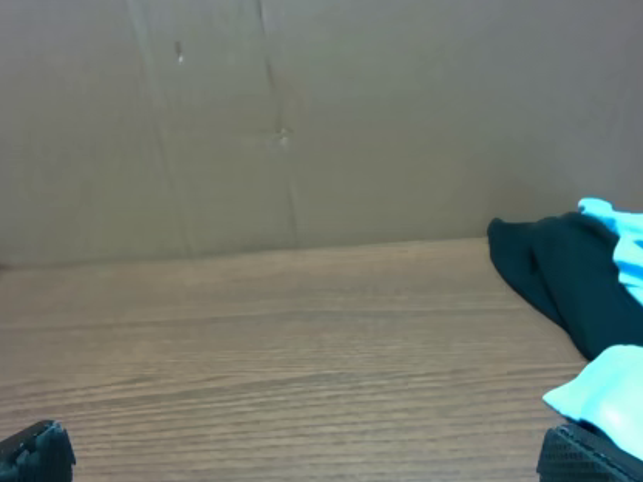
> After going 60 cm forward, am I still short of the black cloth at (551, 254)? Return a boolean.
false
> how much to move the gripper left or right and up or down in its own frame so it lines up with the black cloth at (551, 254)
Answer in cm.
right: 23.2 cm / down: 11.5 cm
